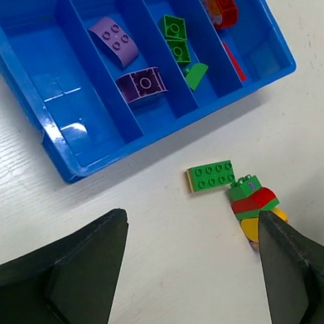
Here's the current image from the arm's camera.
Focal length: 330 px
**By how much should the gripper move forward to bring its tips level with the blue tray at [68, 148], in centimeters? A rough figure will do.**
Around 12 centimeters forward.

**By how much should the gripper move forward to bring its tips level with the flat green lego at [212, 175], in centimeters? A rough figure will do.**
Around 20 centimeters forward.

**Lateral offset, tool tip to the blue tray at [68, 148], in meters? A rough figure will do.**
Roughly 0.12 meters to the left.

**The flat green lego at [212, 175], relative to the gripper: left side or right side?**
Should be right.

